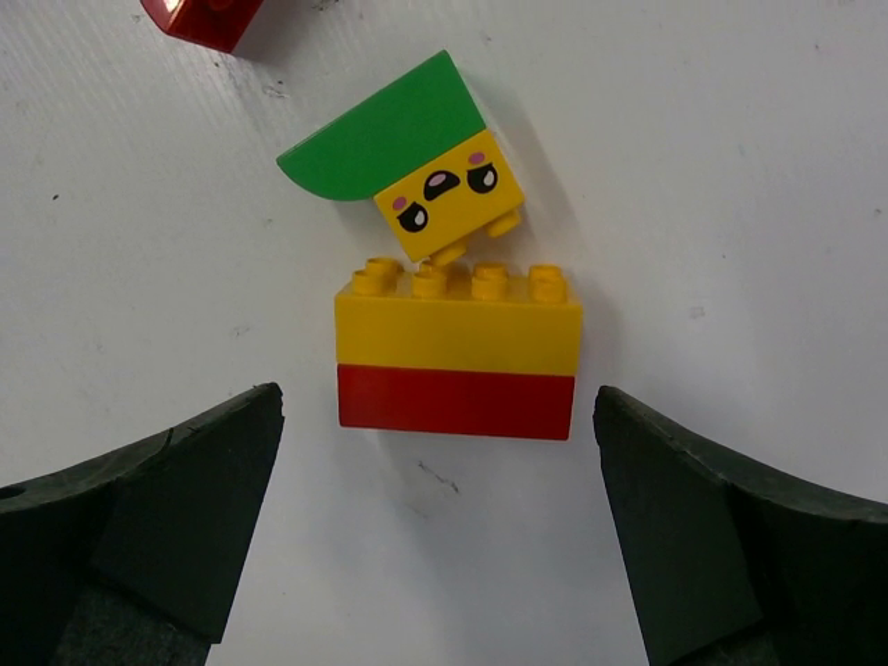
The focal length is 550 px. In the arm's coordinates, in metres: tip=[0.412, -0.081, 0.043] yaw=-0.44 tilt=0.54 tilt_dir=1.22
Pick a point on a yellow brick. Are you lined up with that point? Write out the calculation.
Yellow brick: at (433, 318)
Going straight down, the gripper lands at: (435, 397)
Error right in the picture ≈ 0.000 m
Error up in the picture ≈ 0.023 m
Picture right, in the arm's axes = (cos(yaw), sin(yaw)) = (cos(-0.44), sin(-0.44)) = (0.905, -0.426)
Picture up, in the arm's axes = (-sin(yaw), cos(yaw)) = (0.426, 0.905)
Move = error right × picture right + error up × picture up = 0.000 × (0.905, -0.426) + 0.023 × (0.426, 0.905) = (0.010, 0.021) m
Goal = tip + move = (0.412, -0.081) + (0.010, 0.021) = (0.422, -0.060) m
Distance to move = √(0.010² + 0.021²) = 0.023 m
Lined up (within 0.02 m)? 0.023 ≥ 0.02, so no
